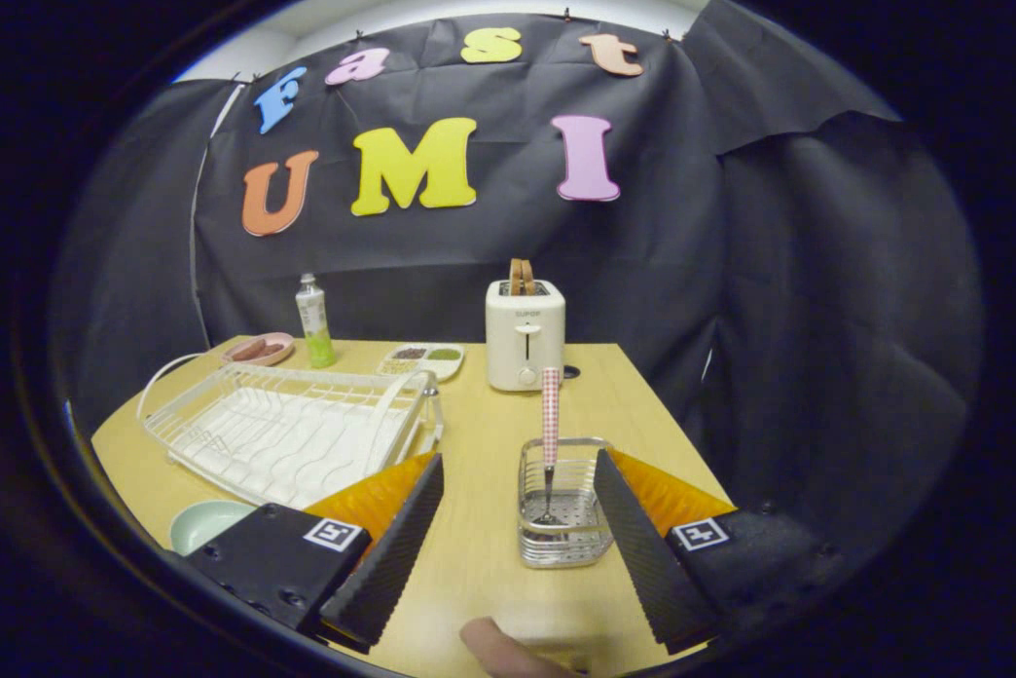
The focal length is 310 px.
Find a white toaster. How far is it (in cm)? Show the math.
Pixel: (525, 319)
Endpoints: (486, 335), (563, 335)
Size in pixels = 563 - 486 = 77 px
Real size ≈ 11.6 cm
Depth = focal length · real size / size in pixels = 310 · 11.6 / 77 = 46.7 cm
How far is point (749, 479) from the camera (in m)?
0.550
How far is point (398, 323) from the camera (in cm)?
79.5
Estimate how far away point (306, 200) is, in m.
0.663
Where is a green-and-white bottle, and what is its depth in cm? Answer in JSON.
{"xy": [308, 296], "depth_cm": 51.4}
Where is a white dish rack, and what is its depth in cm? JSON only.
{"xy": [282, 433], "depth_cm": 31.2}
